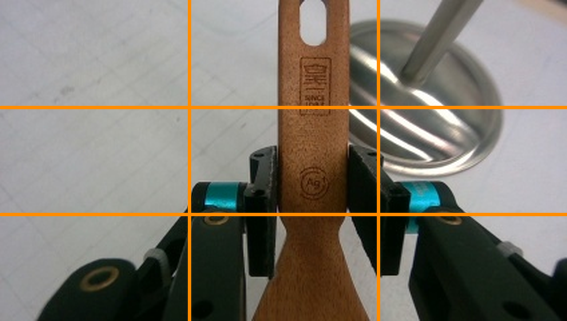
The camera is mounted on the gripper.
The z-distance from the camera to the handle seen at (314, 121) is 0.09 m.
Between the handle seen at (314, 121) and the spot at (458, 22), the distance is 0.13 m.
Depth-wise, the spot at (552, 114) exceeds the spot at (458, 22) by 0.06 m.
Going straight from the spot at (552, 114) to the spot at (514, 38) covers 0.08 m.
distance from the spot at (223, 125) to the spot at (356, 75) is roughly 0.10 m
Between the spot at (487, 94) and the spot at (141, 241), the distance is 0.26 m.
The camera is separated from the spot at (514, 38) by 0.25 m.
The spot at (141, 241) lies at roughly 0.16 m from the camera.
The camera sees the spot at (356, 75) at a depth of 0.22 m.
